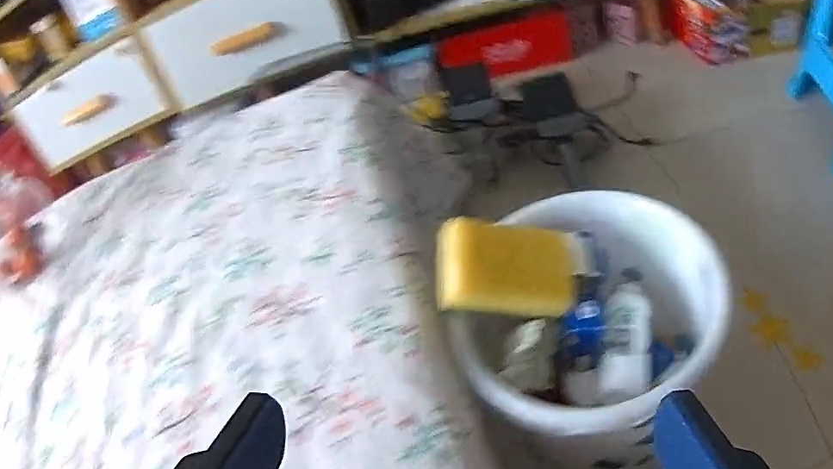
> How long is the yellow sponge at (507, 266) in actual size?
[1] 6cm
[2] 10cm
[2]
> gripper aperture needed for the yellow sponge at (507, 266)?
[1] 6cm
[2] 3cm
[1]
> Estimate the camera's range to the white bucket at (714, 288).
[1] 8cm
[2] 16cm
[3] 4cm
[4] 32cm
[4]
